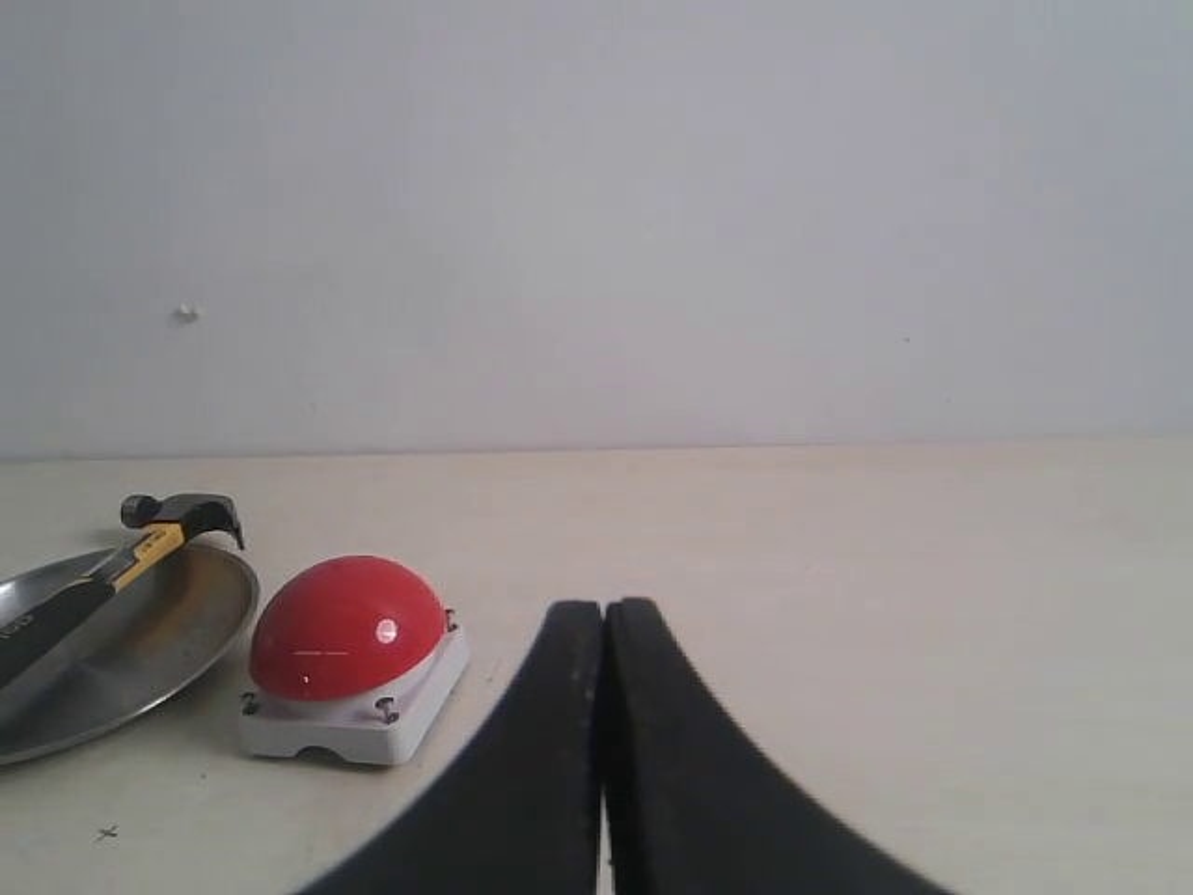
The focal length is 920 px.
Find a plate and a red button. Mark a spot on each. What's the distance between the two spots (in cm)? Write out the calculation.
Plate: at (179, 616), depth ~ 53.7 cm
Red button: at (355, 623), depth ~ 41.8 cm
Offset in the image plane ~ 13.3 cm
Depth offset = 53.7 - 41.8 = 11.9 cm
Total distance = sqrt(offset in the image plane**2 + depth offset**2) = sqrt(13.3**2 + 11.9**2) = 17.8 cm
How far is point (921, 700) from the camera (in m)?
0.44
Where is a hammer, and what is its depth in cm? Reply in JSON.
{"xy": [40, 642], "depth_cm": 48.2}
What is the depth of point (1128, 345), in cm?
68.1
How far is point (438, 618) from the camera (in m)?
0.46
